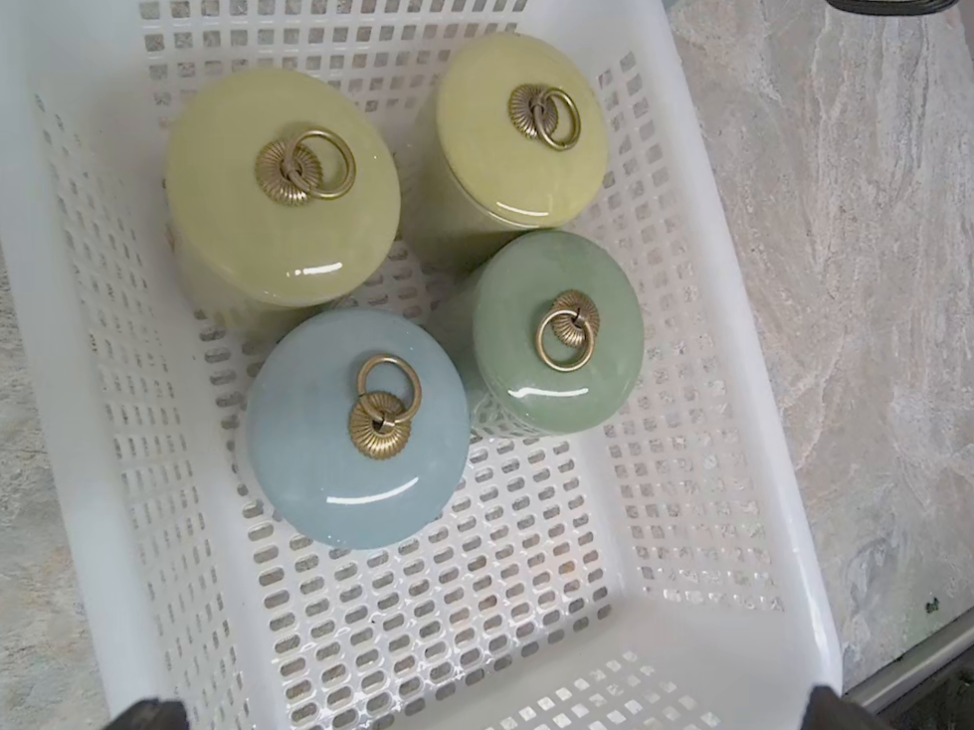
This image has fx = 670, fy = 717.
**Question:** Measuring each object's horizontal distance from the right edge of the image, which is closer, the pale blue tea canister @ (357,401) or the green canister @ (542,326)?
**Answer:** the green canister

**Question:** If this photo were mirrored horizontally, would the green canister @ (542,326) appear to the left or right of the pale blue tea canister @ (357,401)?
**Answer:** left

